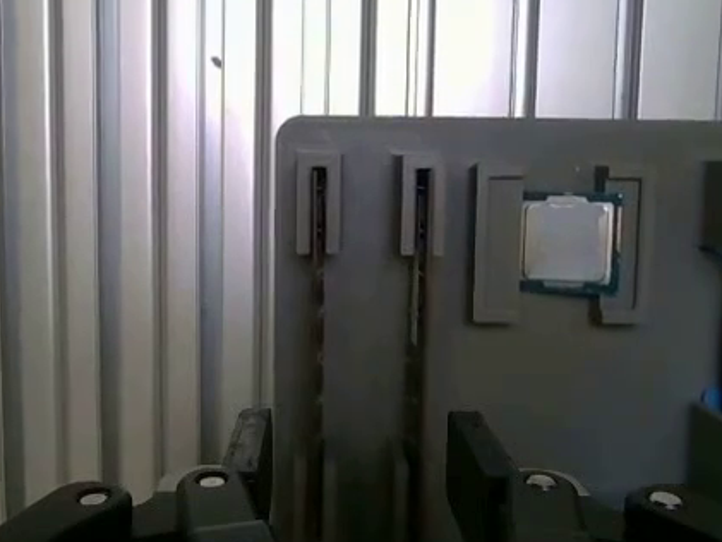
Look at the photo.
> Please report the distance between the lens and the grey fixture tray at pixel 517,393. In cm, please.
About 26.4 centimetres.
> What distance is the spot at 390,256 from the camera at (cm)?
About 25.3 centimetres.
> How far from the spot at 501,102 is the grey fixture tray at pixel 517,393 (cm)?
About 11.1 centimetres.
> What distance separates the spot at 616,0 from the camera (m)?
About 0.255 metres.
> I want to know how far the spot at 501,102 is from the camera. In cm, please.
About 25.7 centimetres.
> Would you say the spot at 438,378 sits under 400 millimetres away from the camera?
Yes.
